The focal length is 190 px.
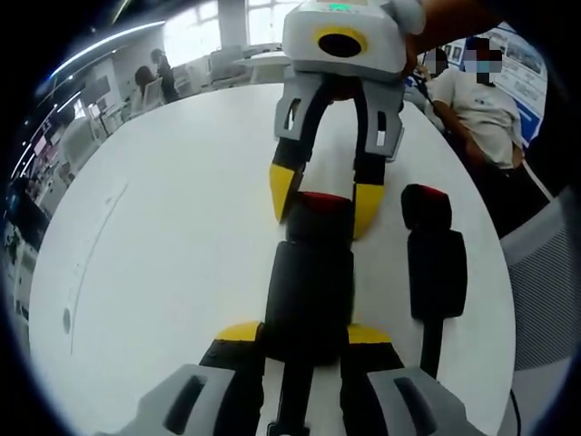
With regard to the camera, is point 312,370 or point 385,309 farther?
point 385,309

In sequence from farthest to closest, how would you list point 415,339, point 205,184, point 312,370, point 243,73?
point 243,73 → point 205,184 → point 415,339 → point 312,370

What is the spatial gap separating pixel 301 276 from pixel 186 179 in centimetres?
19.2

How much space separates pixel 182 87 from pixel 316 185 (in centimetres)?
415.2

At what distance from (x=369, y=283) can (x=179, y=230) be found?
0.587 feet

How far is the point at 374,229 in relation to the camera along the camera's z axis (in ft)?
0.55

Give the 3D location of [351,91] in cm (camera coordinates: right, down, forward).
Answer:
(4.9, -13.0, 13.4)

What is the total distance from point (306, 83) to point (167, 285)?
0.20 meters

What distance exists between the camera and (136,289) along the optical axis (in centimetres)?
12.9

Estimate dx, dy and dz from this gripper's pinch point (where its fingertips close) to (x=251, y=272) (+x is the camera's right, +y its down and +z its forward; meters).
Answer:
(-0.040, -0.030, 0.029)

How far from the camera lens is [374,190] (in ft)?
0.44

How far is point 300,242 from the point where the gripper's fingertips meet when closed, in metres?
0.06

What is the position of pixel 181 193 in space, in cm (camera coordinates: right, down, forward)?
(-13.6, -4.9, 19.2)

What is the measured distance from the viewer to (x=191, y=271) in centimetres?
14.3

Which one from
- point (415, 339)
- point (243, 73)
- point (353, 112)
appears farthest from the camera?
point (243, 73)

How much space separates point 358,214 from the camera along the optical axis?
5.69 inches

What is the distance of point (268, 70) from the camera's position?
1569mm

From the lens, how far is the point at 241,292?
0.14m

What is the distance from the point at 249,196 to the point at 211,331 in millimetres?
129

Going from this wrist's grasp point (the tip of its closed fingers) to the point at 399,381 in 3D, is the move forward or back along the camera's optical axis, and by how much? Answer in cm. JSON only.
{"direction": "back", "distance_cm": 6.7}

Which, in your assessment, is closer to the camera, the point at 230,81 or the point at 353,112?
the point at 353,112

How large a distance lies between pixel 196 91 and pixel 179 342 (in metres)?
3.92

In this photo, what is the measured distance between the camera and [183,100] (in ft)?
1.46

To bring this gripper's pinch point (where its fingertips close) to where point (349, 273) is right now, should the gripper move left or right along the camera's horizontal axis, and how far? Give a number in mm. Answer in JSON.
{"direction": "right", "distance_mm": 30}

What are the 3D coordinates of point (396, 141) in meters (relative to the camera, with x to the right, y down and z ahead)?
(0.072, -0.069, 0.117)

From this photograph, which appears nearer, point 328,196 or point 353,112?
point 328,196

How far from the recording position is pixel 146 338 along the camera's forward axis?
0.350ft
